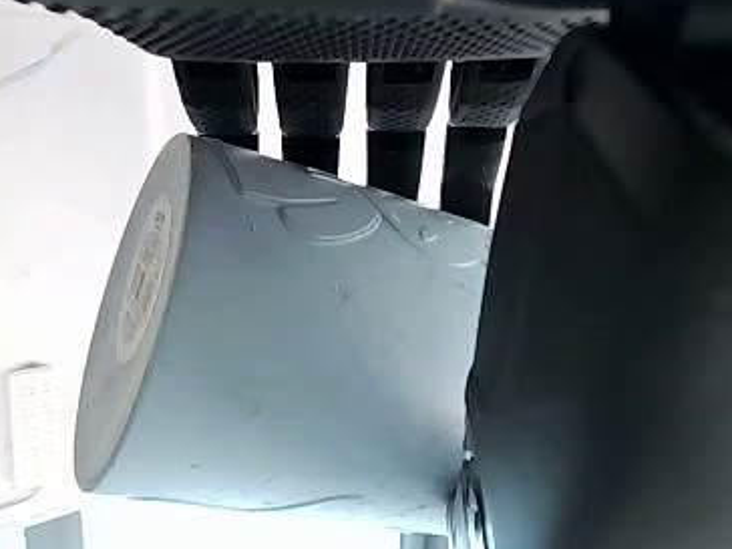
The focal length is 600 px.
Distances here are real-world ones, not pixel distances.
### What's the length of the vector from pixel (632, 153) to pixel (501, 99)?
0.074 meters.

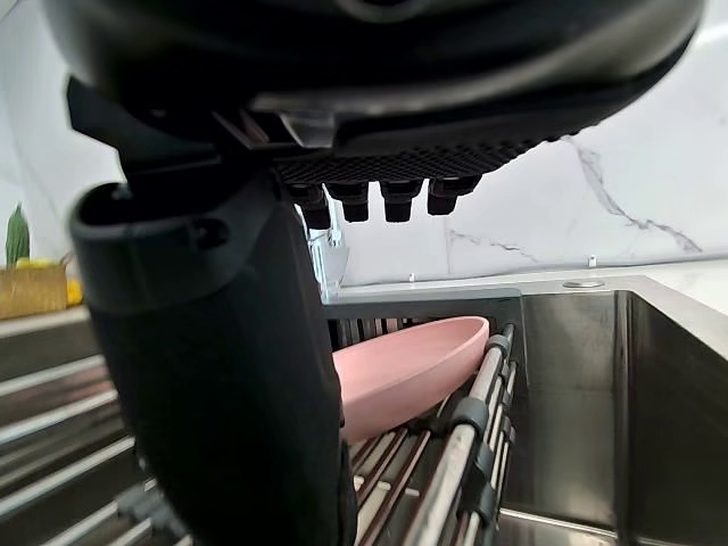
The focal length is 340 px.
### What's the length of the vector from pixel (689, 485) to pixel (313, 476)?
0.208 meters.

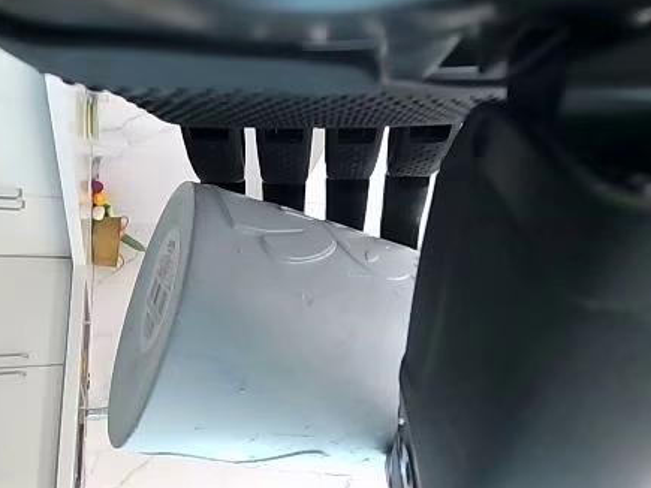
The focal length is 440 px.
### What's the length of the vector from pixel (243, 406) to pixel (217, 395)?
0.006 meters.

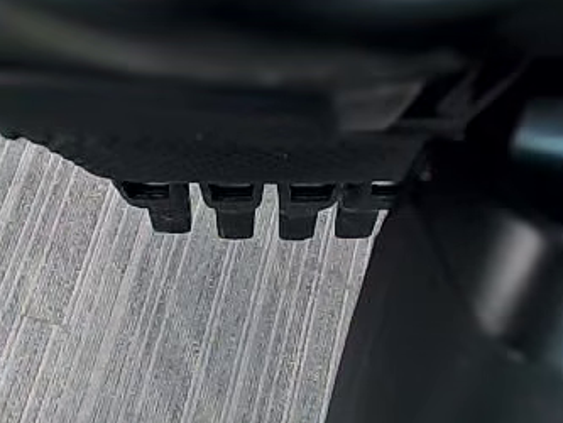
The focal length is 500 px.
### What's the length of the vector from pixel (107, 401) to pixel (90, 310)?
0.111 meters.

